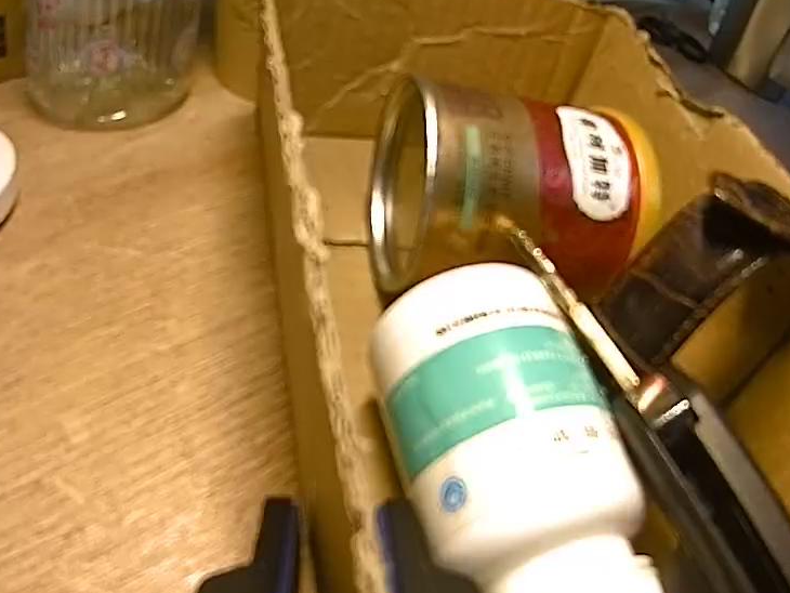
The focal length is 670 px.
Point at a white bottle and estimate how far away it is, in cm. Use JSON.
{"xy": [523, 485], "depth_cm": 9.9}
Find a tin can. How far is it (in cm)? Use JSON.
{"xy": [462, 162], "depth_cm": 13.6}
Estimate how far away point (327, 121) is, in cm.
21.5
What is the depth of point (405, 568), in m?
0.09
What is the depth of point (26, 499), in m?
0.12
